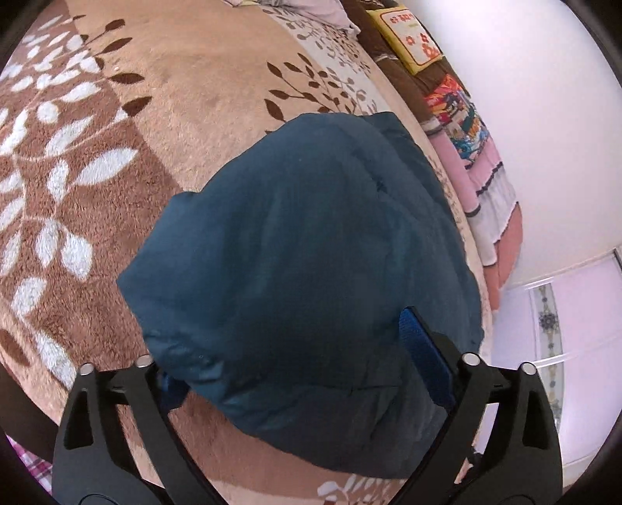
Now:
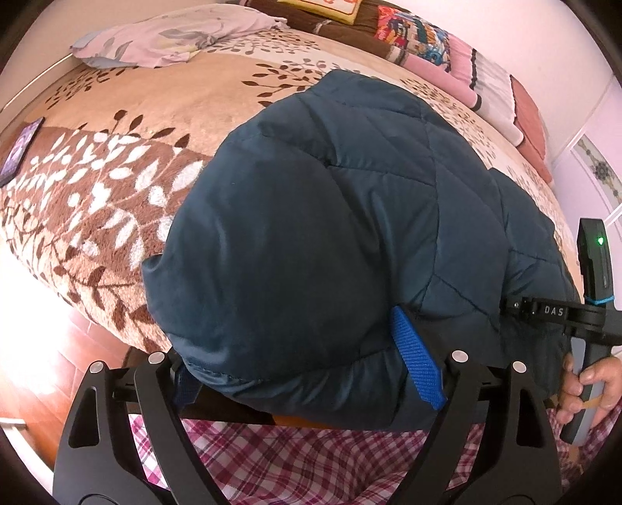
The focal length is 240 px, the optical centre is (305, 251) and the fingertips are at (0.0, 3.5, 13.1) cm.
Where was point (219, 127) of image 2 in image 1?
[191, 107]
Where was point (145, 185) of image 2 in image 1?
[56, 151]
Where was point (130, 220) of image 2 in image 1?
[19, 197]
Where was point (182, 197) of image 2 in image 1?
[84, 198]
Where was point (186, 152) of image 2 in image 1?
[127, 126]
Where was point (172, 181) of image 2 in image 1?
[84, 165]
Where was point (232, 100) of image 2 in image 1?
[236, 78]
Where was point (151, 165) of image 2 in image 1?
[80, 121]
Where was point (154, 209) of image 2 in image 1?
[46, 198]
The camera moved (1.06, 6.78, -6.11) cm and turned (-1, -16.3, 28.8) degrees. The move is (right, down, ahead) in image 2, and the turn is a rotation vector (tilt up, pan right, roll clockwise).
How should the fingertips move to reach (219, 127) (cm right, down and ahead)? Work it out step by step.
In image 1: (191, 107)
Lens distortion: too large to triangulate
Estimated depth ≈ 21.6 cm
Right of the camera ≈ -9.1 cm
Down from the camera ≈ -13.0 cm
Offset = (right, down, depth) - fingertips = (-9.1, -13.0, 21.6) - (0.0, 3.5, 13.1) = (-9.1, -16.5, 8.5) cm
Between the fingers? no
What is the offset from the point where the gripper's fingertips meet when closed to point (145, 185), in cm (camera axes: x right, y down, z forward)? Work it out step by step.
In image 1: (56, 151)
Lens distortion: too large to triangulate
Estimated depth ≈ 16.6 cm
Right of the camera ≈ -13.7 cm
Down from the camera ≈ -5.7 cm
Offset = (right, down, depth) - fingertips = (-13.7, -5.7, 16.6) - (0.0, 3.5, 13.1) = (-13.7, -9.2, 3.5) cm
Between the fingers? no
